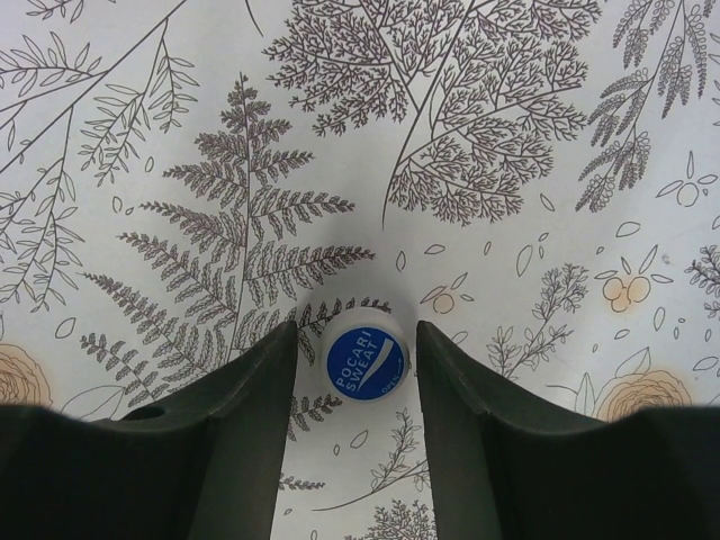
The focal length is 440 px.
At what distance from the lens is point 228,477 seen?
0.237 ft

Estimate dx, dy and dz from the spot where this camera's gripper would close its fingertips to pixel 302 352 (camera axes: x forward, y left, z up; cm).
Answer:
(0.6, 1.9, -0.8)

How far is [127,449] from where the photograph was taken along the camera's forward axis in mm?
45

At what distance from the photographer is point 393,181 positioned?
5.79 inches

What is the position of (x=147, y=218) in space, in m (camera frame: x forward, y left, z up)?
(0.144, 0.070, 0.018)

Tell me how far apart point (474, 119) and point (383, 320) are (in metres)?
0.073

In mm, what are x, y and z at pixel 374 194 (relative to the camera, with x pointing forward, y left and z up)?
(147, -5, 27)

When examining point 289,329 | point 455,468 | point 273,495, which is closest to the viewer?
point 455,468

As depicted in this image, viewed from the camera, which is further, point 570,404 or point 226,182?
point 570,404

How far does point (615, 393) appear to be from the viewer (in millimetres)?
166

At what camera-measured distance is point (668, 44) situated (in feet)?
0.476

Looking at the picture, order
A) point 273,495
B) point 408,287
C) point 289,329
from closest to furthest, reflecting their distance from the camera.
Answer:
1. point 273,495
2. point 289,329
3. point 408,287

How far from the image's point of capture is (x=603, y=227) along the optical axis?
0.154m

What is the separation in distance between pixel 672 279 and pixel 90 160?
0.204m

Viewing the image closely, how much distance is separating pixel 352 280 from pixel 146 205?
0.072 metres

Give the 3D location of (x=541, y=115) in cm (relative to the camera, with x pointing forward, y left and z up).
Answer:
(14.6, -6.0, 5.3)

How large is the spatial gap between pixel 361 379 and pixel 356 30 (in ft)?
0.363

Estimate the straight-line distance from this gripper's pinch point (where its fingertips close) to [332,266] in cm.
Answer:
2.4

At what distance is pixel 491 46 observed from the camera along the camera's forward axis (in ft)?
0.465

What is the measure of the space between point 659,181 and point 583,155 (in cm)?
3.0

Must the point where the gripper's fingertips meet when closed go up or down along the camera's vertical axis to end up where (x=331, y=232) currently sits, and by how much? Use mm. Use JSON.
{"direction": "up", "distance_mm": 33}

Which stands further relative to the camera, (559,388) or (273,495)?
(559,388)

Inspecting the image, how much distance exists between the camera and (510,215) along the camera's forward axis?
0.151 metres

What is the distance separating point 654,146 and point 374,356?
0.120 m

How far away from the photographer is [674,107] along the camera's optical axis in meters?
0.149

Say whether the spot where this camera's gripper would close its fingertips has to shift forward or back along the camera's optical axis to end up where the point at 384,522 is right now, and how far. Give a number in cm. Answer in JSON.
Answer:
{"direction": "forward", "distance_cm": 1.9}

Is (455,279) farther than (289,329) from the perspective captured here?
Yes
